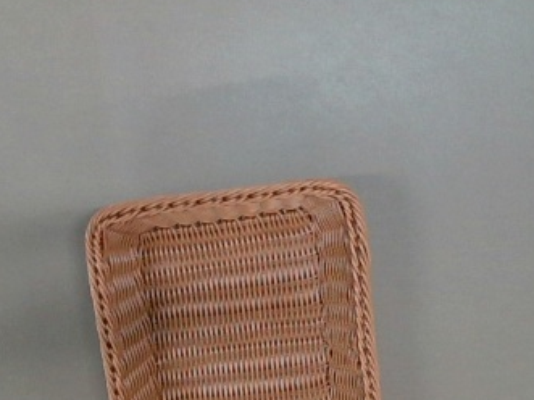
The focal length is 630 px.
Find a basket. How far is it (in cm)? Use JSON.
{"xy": [233, 375], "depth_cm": 61.2}
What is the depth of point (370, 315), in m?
0.549
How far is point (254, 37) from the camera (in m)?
0.576
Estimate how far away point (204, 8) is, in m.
0.574
